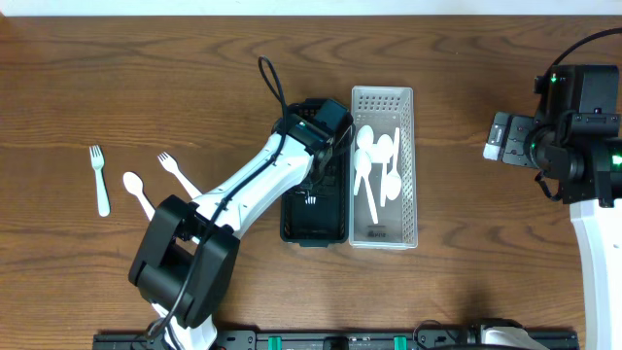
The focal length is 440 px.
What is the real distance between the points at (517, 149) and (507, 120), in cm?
4.4
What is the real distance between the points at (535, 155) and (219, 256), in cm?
39.7
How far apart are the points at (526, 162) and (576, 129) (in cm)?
13.9
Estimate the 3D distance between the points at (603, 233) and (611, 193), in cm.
3.7
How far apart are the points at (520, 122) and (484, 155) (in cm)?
6.6
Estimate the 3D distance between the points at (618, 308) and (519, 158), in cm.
24.8
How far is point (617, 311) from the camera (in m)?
0.389
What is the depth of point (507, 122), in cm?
60.8
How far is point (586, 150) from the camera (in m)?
0.415
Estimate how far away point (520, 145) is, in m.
0.591
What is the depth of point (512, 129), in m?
0.589
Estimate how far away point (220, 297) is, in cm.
50.5
